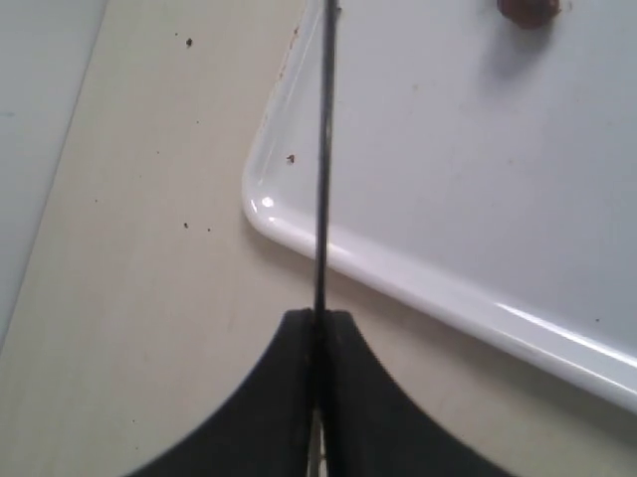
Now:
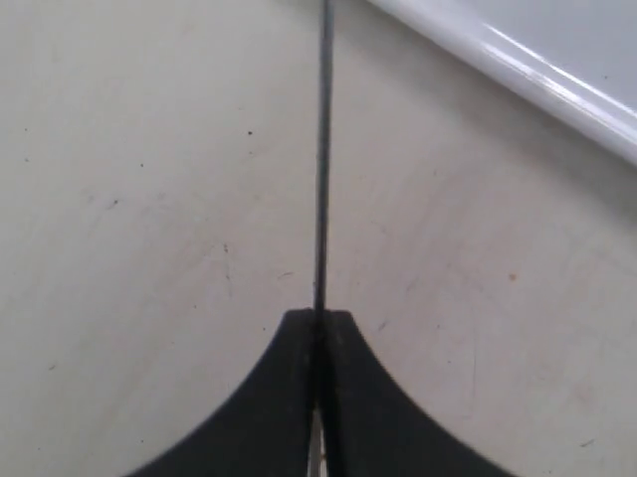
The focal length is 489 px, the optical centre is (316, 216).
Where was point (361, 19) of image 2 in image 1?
[361, 291]
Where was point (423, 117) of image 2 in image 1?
[436, 378]
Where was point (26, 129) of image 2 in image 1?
[134, 422]
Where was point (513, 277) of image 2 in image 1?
out of view
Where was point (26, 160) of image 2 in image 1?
[137, 449]
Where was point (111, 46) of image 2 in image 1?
[182, 342]
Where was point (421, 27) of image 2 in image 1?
[408, 298]
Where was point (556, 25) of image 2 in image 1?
[533, 274]
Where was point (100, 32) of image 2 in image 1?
[173, 332]
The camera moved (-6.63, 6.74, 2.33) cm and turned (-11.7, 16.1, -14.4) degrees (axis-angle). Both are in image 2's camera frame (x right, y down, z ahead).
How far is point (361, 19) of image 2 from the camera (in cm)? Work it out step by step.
Same point in image 1: (361, 291)
Lens distortion: small
With the camera's turn undone = (361, 291) rotated by (11.7, -16.1, 14.4) degrees = (216, 183)
Parallax in y = 183 − 19 = 164 px
Pixels from centre = 183 − 216 = -33 px
Depth = (focal length × move down − pixels from centre × move ahead) / parallax = (489 × 6.74 − (-33) × 2.33) / 164 = (3295.86 − (-76.89)) / 164 = 3372.75 / 164 = 20.6 cm
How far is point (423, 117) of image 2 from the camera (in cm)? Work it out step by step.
Same point in image 1: (436, 378)
Lens distortion: small
With the camera's turn undone = (436, 378) rotated by (11.7, -16.1, 14.4) degrees = (266, 277)
Parallax in y = 277 − 117 = 160 px
Pixels from centre = 277 − 216 = 61 px
Depth = (focal length × move down − pixels from centre × move ahead) / parallax = (489 × 6.74 − 61 × 2.33) / 160 = (3295.86 − 142.13) / 160 = 3153.73 / 160 = 19.7 cm
